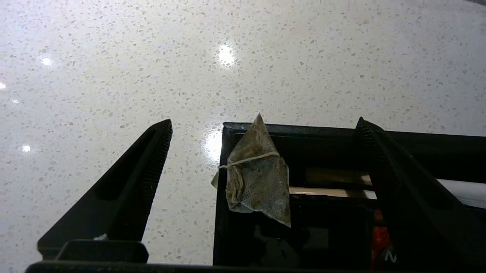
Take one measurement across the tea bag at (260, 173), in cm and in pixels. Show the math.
Physical size ≈ 2.9 cm
Edges: (227, 181), (287, 167)
Apparent size = √((287 − 227)² + (181 − 167)²) = 62 px
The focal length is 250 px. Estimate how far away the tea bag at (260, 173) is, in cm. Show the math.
Distance = focal length × physical size / apparent size = 250 × 2.9 / 62 = 11.7 cm
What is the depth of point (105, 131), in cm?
23.9
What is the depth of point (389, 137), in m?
0.104
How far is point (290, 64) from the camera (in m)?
0.247
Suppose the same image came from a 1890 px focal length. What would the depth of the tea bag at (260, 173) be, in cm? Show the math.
Distance = focal length × physical size / apparent size = 1890 × 2.9 / 62 = 88.4 cm
